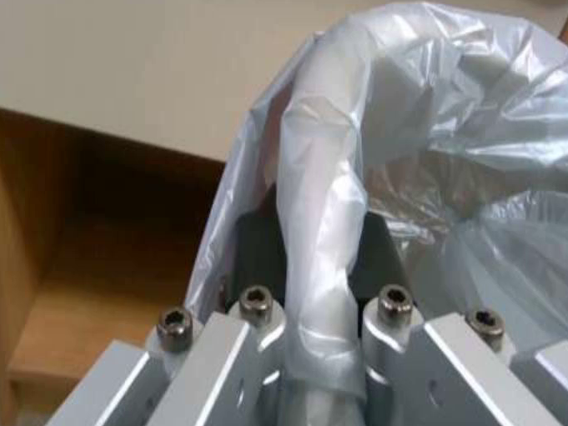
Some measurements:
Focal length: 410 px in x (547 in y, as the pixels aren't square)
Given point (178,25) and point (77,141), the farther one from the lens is point (77,141).
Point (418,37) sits 11.6 cm from the camera.
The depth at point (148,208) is 55.8 cm.
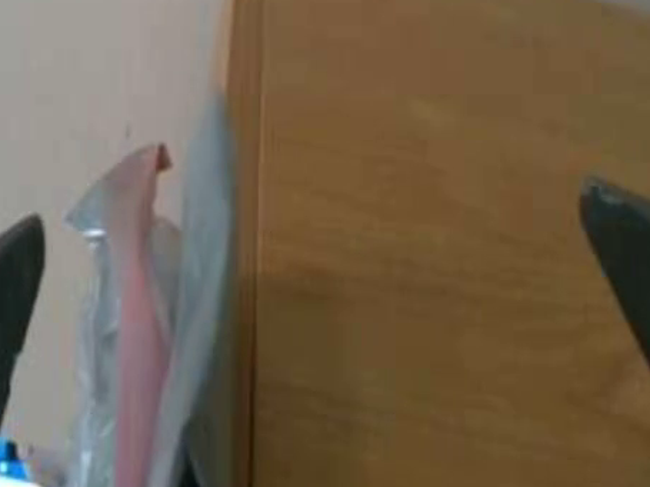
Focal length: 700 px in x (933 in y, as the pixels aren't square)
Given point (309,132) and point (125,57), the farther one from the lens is point (125,57).
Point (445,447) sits 18.7 cm from the camera.
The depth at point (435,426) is 19.0 cm.
